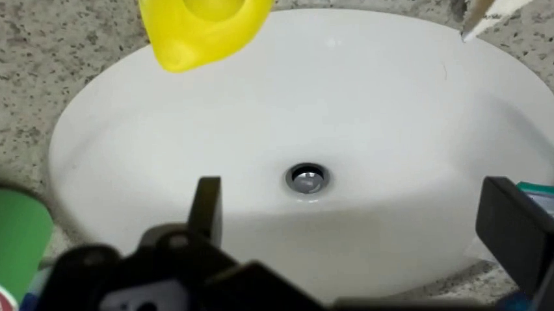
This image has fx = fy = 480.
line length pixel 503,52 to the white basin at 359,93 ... 94 millimetres
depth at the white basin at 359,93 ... 342 millimetres
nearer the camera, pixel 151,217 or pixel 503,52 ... pixel 503,52
